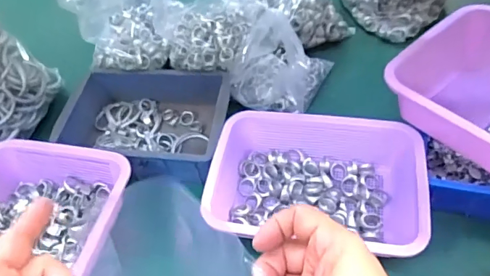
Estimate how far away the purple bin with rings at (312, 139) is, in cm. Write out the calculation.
Edges: (210, 163), (429, 194)
Physical size: about 29.4 cm
Apparent size = sqrt((429 - 210)^2 + (194 - 163)^2) = 221 px
Focal length: about 440 px
Distance = focal length * physical size / apparent size = 440 * 29.4 / 221 = 58.5 cm
